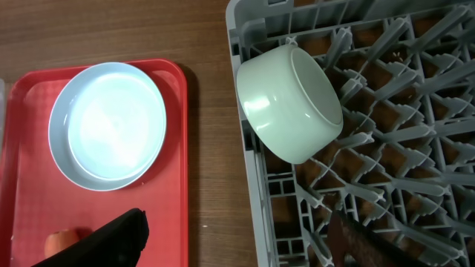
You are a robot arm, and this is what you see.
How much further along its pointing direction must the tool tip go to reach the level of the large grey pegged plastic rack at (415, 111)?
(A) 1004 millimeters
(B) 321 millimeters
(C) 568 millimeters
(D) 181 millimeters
D
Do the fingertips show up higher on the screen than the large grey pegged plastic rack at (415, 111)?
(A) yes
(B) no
B
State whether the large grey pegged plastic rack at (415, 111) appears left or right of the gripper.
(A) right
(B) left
A
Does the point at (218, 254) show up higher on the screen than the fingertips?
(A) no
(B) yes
A
